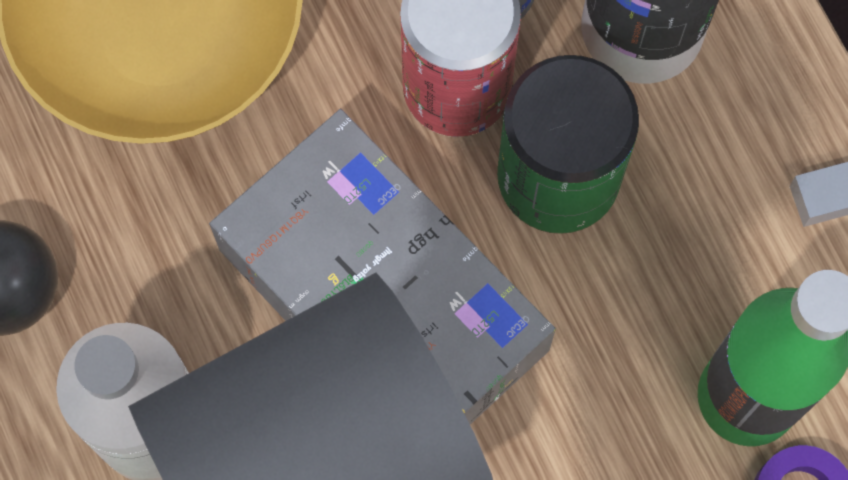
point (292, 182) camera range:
108.7 cm
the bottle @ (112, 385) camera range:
94.4 cm
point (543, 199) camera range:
107.9 cm
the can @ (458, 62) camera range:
104.2 cm
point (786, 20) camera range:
117.9 cm
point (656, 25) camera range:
107.7 cm
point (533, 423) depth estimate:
111.1 cm
